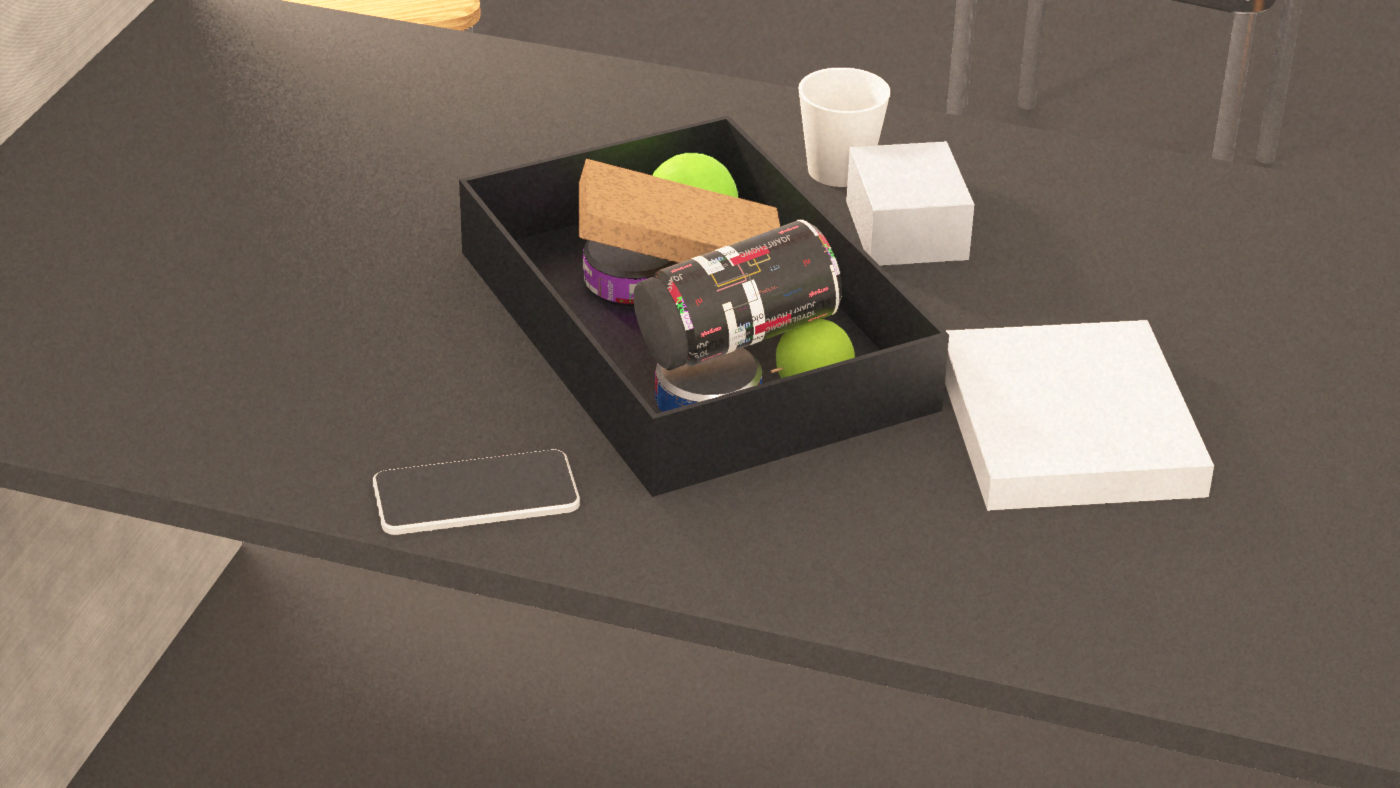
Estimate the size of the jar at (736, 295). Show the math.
Physical size ~ 16.2 cm
Endpoints: (641, 330), (835, 260)
Size in the image = sqrt((835 - 641)**2 + (330 - 260)**2) = 206 px
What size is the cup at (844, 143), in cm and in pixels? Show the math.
Physical size ~ 11.1 cm
Endpoints: (844, 68), (844, 186)
Size in the image = 186 - 68 = 118 px
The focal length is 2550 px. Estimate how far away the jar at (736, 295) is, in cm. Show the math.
Distance from the camera = focal length * physical size / size in the image = 2550 * 16.2 / 206 = 200.5 cm
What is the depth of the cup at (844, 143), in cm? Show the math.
Distance from the camera = focal length * physical size / size in the image = 2550 * 11.1 / 118 = 239.9 cm
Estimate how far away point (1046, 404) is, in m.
2.014
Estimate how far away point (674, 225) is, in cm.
207.8
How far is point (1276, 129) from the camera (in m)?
3.836
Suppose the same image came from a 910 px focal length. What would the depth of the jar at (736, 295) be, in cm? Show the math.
Distance from the camera = focal length * physical size / size in the image = 910 * 16.2 / 206 = 71.6 cm
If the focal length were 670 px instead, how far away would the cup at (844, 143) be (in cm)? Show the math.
Distance from the camera = focal length * physical size / size in the image = 670 * 11.1 / 118 = 63.0 cm
